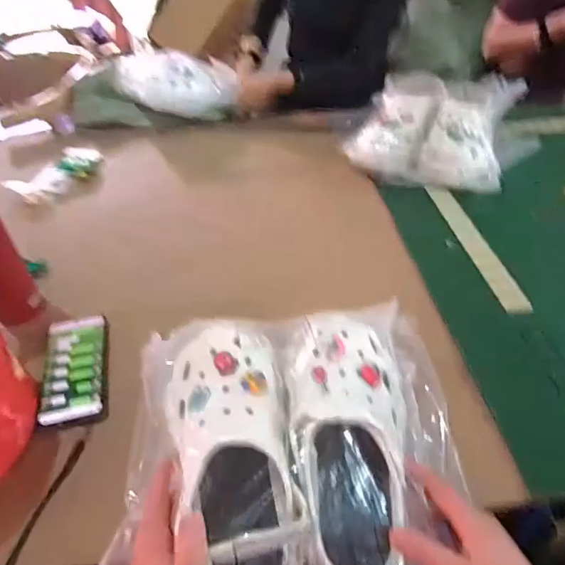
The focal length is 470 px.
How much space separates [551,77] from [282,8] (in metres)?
0.798

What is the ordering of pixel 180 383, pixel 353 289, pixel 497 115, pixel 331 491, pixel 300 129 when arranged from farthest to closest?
pixel 300 129 → pixel 497 115 → pixel 353 289 → pixel 180 383 → pixel 331 491

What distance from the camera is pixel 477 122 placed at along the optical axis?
90.9cm

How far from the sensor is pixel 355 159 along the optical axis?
0.943 m

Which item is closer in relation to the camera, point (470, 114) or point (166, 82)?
point (470, 114)

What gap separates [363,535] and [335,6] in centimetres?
130.0

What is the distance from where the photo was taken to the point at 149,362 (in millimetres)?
499

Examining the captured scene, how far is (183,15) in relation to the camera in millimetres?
2328

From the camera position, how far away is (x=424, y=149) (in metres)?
0.910

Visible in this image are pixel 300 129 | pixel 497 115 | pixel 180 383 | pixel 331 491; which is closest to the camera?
pixel 331 491

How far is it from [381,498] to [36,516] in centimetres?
35.0

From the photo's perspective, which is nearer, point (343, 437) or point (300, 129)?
point (343, 437)

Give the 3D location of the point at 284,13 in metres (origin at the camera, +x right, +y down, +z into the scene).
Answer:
(0.007, -0.795, 1.387)

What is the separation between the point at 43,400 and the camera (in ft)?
1.846

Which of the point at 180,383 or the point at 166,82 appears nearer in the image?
the point at 180,383

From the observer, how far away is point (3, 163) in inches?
42.37

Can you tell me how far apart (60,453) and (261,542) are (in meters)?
0.286

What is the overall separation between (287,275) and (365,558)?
0.496 metres

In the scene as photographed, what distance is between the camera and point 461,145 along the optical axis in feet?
2.908

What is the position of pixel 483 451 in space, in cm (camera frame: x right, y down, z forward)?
(22.9, 19.3, 53.4)

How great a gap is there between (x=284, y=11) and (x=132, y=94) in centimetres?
58.2

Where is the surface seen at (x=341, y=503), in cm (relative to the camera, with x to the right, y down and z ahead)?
(5.0, 18.9, 40.0)

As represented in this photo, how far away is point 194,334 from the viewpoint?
509mm
